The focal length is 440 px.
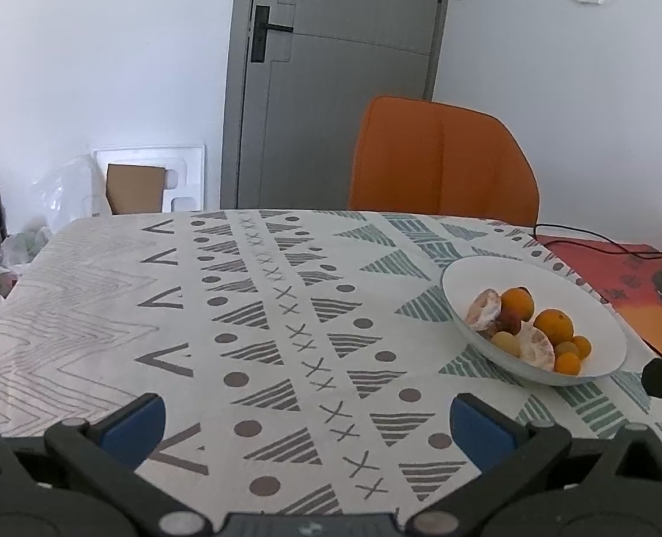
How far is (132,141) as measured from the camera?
154.2cm

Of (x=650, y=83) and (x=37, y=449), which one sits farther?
(x=650, y=83)

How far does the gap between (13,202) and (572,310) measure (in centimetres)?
194.2

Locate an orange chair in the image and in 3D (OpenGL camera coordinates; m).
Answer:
(443,162), at (0.249, 0.237, -0.924)

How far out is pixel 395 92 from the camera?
174.3 cm

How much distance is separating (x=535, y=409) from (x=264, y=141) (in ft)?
5.190

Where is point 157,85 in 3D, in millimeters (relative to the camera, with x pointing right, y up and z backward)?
(-654, 715, -1468)

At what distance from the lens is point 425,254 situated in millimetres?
527

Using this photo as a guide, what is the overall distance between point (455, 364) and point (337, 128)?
1.557 metres

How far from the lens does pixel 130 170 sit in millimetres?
1546

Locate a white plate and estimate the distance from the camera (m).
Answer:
(606, 325), 0.388 m

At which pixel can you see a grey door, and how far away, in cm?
(338, 52), 159.8 cm

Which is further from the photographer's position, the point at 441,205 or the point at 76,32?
the point at 76,32

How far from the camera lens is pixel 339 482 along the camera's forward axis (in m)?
0.240

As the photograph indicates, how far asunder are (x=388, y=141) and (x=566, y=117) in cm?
66.0

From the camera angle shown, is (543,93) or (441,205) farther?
(543,93)

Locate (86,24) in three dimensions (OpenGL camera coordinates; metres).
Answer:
(-0.904, 0.944, -1.259)

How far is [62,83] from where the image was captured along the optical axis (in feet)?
4.377

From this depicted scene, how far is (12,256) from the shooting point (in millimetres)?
1304

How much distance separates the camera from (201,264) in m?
0.440
